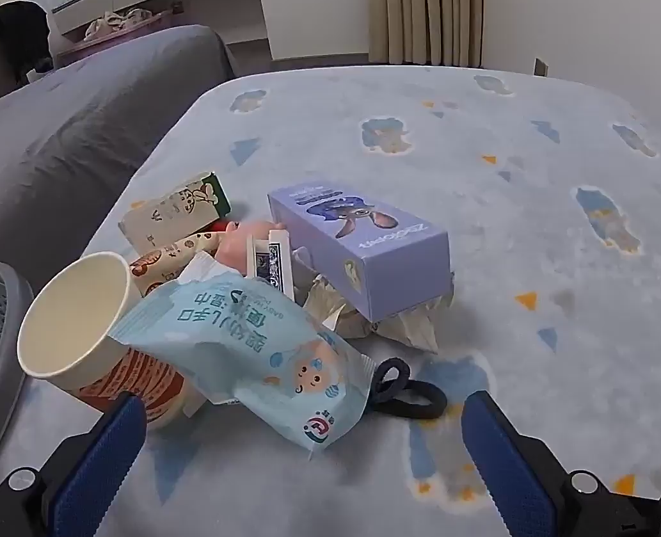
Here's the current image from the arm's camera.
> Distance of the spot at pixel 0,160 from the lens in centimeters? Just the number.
48.2
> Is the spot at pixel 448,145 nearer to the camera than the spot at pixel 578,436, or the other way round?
spot at pixel 578,436
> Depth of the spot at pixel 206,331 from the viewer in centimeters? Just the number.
14.4
